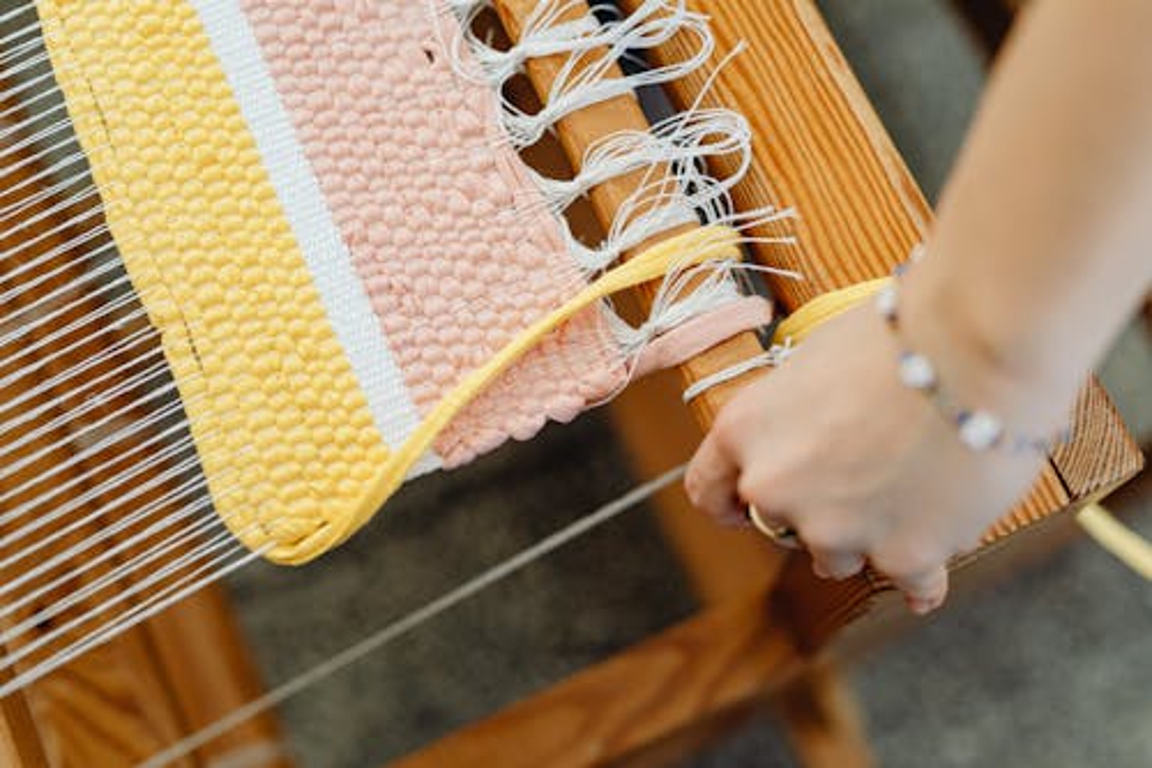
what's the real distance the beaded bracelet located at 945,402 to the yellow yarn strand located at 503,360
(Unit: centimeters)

16.9 centimeters

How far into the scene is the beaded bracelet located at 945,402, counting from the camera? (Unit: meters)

0.533 meters

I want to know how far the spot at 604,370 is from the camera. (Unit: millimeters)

662 millimeters

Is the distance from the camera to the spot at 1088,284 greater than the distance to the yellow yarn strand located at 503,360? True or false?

False

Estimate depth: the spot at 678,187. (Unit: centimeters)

67.7 centimeters

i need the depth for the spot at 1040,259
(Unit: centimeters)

49.6 centimeters

